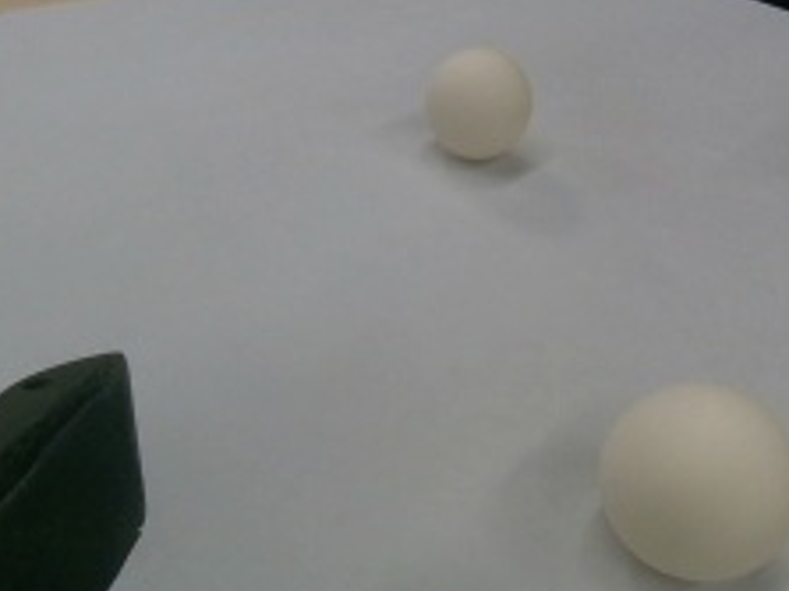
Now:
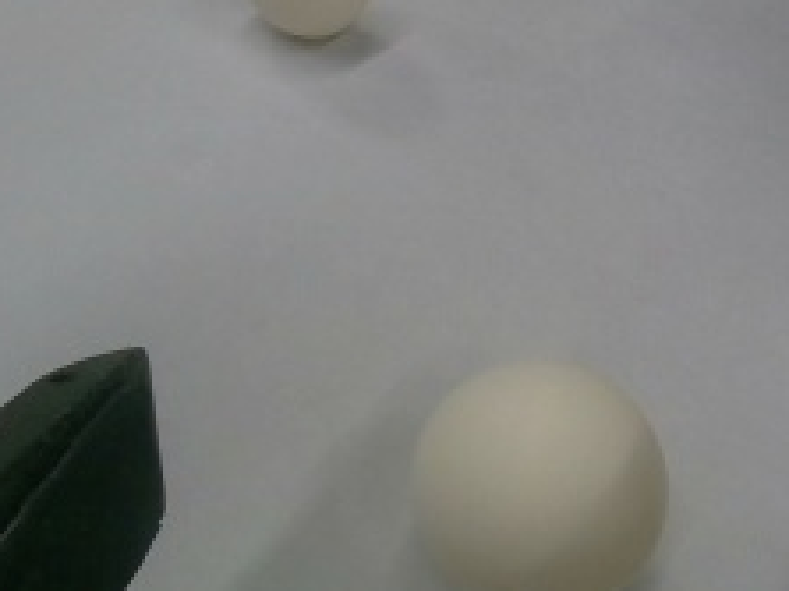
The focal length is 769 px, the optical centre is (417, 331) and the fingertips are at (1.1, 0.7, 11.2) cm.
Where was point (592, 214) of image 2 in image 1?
[718, 298]
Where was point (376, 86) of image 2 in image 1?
[530, 197]
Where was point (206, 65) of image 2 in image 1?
[394, 177]
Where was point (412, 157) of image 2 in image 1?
[564, 251]
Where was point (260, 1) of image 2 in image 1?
[437, 130]
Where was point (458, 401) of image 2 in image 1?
[636, 413]
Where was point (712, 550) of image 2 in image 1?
out of view
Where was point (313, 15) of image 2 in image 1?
[481, 141]
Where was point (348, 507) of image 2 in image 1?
[535, 502]
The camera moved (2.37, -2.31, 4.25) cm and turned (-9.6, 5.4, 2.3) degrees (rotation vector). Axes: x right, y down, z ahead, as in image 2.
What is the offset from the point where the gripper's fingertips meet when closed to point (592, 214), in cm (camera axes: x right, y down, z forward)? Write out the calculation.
Match in image 1: (718, 298)
Lens distortion: small
Without the rotation = (718, 298) rotated by (9.6, -5.4, -2.3) degrees = (639, 159)
Parallax in y = 159 - 214 = -55 px
Pixels from centre = 159 - 331 = -172 px
Depth = (focal length * move down - pixels from centre * move ahead) / parallax = (769 * (-2.31) - (-172) * 4.25) / (-55) = (-1776.39 - (-731)) / (-55) = -1045.39 / (-55) = 19.0 cm
Right of the camera = (x - centre x) * depth / focal length = (592 - 417) * 19.0 / 769 = 4.3 cm
Down from the camera = (y - centre y) * depth / focal length = (214 - 331) * 19.0 / 769 = -2.9 cm
Offset = (right, down, depth) - fingertips = (4.3, -2.9, 19.0) - (1.1, 0.7, 11.2) = (3.2, -3.6, 7.8) cm
Between the fingers? no
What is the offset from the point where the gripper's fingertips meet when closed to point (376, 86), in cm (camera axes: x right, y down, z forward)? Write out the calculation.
Match in image 1: (530, 197)
Lens distortion: small
Without the rotation = (530, 197) rotated by (9.6, -5.4, -2.3) degrees = (452, 58)
Parallax in x = 452 - 376 = 76 px
Pixels from centre = 452 - 417 = 35 px
Depth = (focal length * move right - pixels from centre * move ahead) / parallax = (769 * 2.37 - 35 * 4.25) / 76 = (1822.53 - 148.75) / 76 = 1673.78 / 76 = 22.0 cm
Right of the camera = (x - centre x) * depth / focal length = (376 - 417) * 22.0 / 769 = -1.2 cm
Down from the camera = (y - centre y) * depth / focal length = (86 - 331) * 22.0 / 769 = -7.0 cm
Offset = (right, down, depth) - fingertips = (-1.2, -7.0, 22.0) - (1.1, 0.7, 11.2) = (-2.3, -7.7, 10.8) cm
Between the fingers? no
